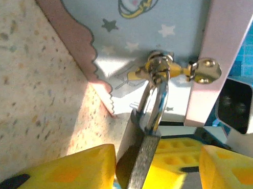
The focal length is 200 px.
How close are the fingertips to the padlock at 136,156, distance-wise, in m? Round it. 0.02
